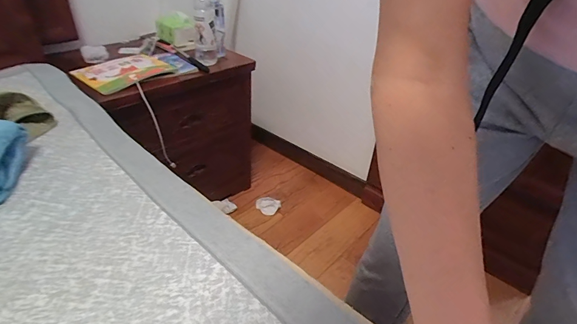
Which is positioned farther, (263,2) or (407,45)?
(263,2)

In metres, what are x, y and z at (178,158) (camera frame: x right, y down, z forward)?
(-0.346, -0.012, 1.093)

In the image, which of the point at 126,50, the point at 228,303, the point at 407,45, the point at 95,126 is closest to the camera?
the point at 407,45

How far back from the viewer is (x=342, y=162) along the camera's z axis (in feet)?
4.317

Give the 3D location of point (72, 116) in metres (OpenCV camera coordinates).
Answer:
(-0.446, -0.095, 0.720)

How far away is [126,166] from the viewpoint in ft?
1.953

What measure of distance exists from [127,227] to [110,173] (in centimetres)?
14.4

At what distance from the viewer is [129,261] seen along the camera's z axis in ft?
1.400

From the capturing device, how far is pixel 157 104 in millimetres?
947

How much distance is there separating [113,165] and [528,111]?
608 millimetres

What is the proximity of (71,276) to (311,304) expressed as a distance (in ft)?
0.910

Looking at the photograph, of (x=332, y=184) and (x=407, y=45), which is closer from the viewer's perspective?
(x=407, y=45)

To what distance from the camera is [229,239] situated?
467 millimetres

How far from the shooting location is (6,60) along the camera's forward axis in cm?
88.4

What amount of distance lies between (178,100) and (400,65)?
2.806 ft

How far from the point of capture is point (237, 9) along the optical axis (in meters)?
1.443

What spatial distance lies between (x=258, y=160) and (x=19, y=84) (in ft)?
3.070

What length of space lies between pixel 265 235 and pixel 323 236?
0.661ft

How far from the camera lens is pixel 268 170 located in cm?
153.0

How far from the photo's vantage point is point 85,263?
42.1 cm

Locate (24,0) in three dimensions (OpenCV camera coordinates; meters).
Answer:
(-0.675, -0.414, 0.892)

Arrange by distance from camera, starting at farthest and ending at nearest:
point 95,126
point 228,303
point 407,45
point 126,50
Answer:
1. point 126,50
2. point 95,126
3. point 228,303
4. point 407,45
